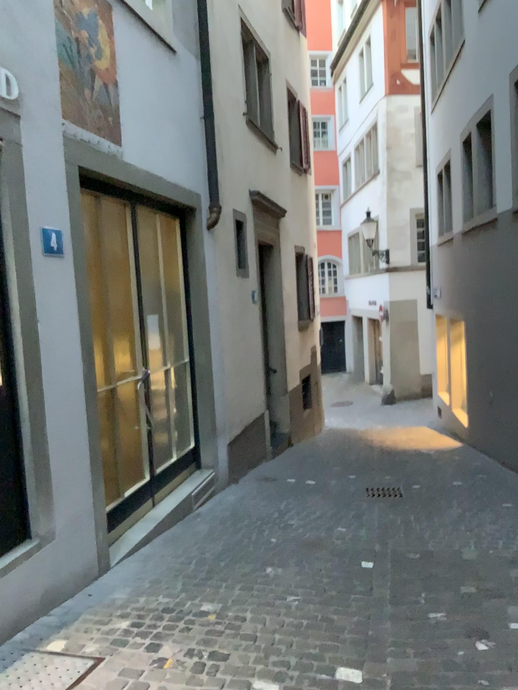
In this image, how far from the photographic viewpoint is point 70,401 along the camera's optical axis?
3365 mm

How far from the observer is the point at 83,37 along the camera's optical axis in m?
3.70

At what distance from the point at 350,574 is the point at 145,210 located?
3168 millimetres

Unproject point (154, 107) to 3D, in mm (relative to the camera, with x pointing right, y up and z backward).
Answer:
(-833, 1840, -4648)

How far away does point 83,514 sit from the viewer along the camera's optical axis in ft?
11.4

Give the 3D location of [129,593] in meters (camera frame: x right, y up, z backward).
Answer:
(-0.74, -1.47, -3.33)

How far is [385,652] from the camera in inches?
106

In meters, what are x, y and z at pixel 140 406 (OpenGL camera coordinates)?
(-0.94, -0.55, -4.62)

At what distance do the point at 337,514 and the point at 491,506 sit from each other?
1.31 m

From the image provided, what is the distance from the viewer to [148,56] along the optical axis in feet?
15.1

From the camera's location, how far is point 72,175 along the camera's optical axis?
3.55m

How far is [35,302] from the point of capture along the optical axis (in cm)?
305

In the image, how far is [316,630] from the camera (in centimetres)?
289

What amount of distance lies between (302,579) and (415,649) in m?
0.96

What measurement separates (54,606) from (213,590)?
2.86 feet

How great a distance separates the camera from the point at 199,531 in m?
4.45

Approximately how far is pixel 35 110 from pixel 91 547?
100 inches

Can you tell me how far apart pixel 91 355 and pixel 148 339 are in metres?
0.90

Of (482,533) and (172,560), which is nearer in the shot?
(172,560)
